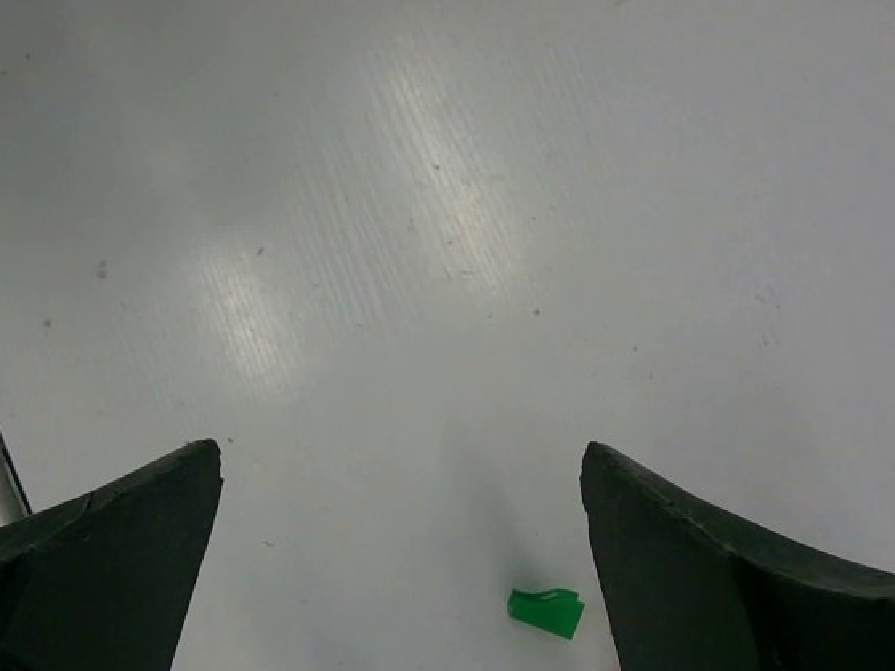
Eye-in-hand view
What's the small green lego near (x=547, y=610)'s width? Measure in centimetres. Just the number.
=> 1.9
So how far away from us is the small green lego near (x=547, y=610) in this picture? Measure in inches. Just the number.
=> 11.8
